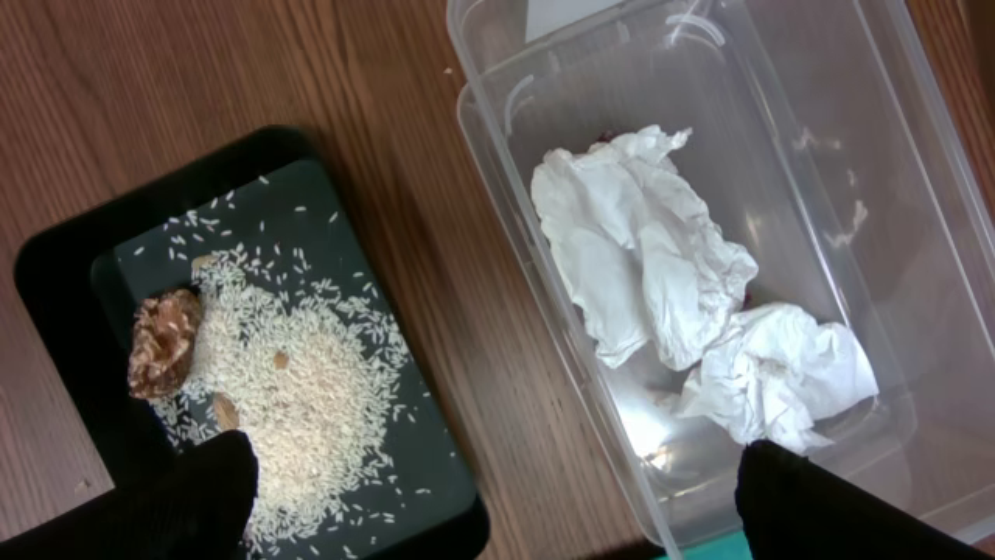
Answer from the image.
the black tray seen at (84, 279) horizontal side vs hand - left
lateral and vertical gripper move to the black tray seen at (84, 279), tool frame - 25.9 centimeters to the left, then 6.3 centimeters down
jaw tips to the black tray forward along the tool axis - 20.9 centimeters
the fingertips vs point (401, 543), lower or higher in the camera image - higher
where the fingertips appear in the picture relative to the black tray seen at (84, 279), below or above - below
